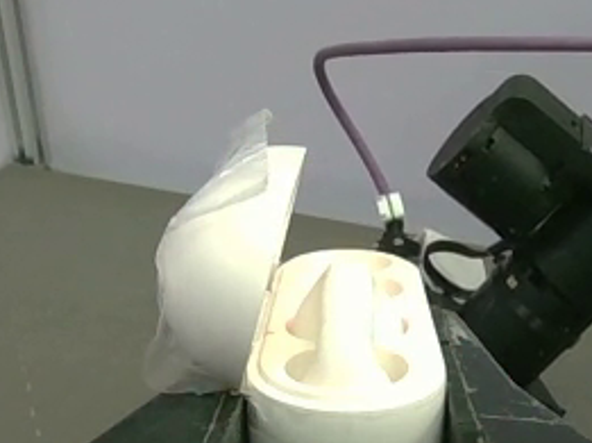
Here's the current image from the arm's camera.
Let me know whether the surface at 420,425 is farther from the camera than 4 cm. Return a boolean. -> True
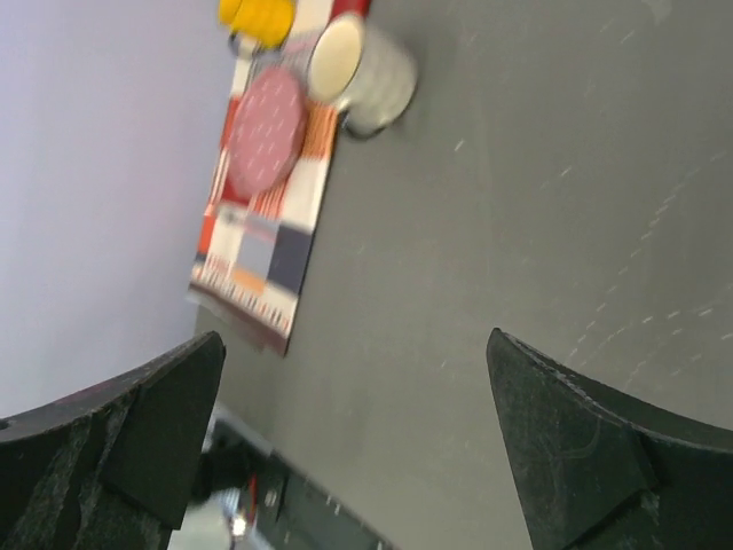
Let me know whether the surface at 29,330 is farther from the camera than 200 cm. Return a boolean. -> False
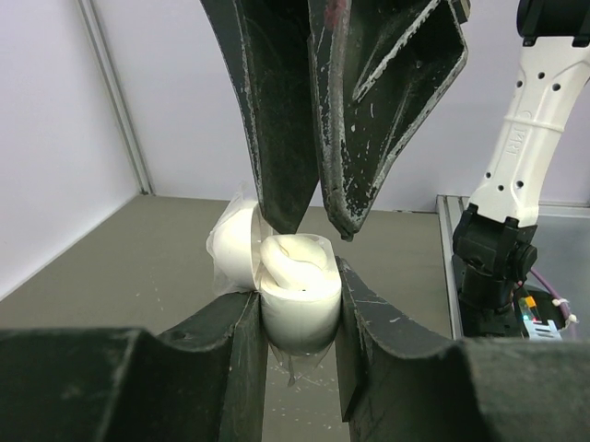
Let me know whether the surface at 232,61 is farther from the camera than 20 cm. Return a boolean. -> False
